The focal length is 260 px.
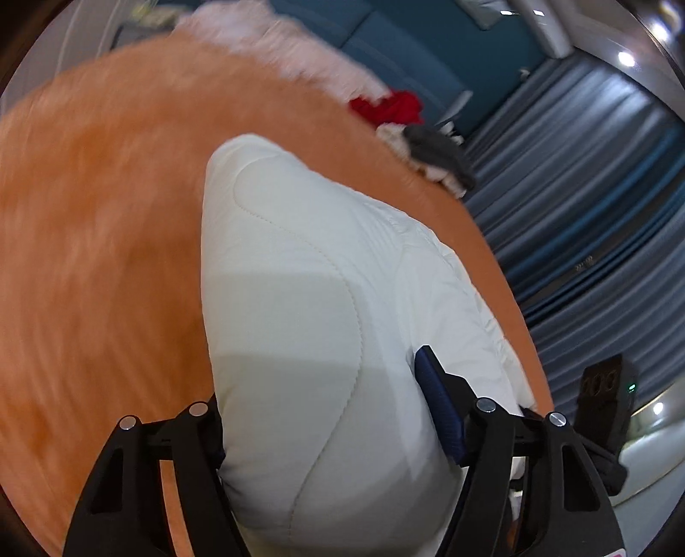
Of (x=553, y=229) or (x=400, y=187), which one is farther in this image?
(x=553, y=229)

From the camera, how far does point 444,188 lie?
120.5 cm

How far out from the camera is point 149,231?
0.22 m

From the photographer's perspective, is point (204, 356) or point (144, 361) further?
point (204, 356)

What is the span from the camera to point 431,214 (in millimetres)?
813

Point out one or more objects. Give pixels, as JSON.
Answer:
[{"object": "orange plush bed cover", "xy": [94, 223]}, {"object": "white quilted comforter", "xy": [308, 326]}, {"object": "pink fluffy blanket", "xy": [274, 47]}]

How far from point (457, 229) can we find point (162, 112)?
37.96 inches

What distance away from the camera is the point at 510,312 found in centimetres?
83.5

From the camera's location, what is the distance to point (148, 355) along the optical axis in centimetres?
16.8

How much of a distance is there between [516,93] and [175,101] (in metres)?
2.40

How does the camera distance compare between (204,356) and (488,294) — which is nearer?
(204,356)

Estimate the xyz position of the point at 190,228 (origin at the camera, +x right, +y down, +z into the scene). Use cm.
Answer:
(-17.2, -6.6, 25.8)

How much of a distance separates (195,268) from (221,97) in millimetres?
497

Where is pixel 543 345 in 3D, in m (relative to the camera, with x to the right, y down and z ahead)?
(1.107, 0.325, 1.151)

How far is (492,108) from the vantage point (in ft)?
5.21

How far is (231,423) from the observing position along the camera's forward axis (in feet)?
0.22

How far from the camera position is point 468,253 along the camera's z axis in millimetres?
845

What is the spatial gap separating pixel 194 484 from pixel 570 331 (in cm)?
160.9
